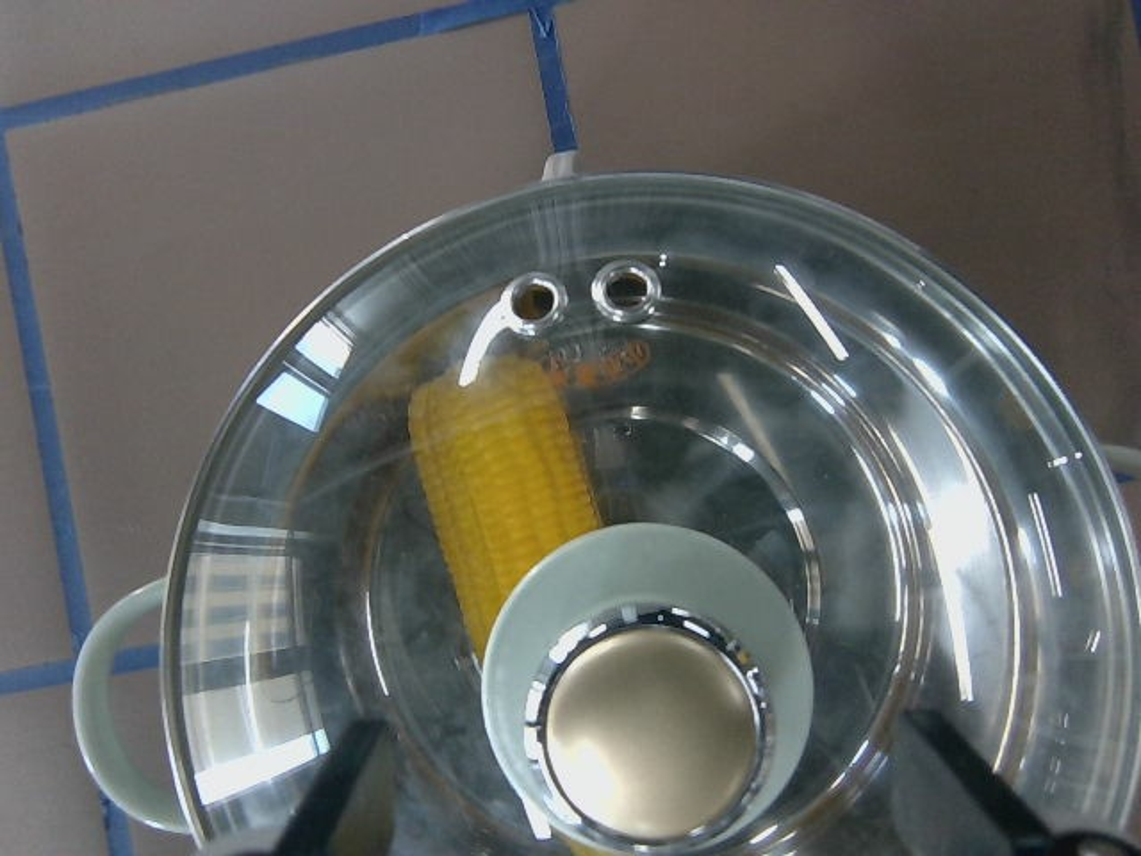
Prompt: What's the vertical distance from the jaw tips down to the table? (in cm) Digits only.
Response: 17.9

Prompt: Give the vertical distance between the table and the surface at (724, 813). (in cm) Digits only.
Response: 19.3

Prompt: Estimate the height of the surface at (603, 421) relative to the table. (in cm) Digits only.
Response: 4.9

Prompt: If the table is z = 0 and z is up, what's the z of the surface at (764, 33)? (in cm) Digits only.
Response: 0.0

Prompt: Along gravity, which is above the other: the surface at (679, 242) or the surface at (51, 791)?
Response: surface at (679, 242)

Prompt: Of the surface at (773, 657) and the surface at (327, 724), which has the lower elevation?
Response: surface at (327, 724)

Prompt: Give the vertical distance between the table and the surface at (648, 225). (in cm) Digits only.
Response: 13.0

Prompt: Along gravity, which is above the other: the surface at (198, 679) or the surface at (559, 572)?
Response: surface at (559, 572)

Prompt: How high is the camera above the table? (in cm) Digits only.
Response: 33.9

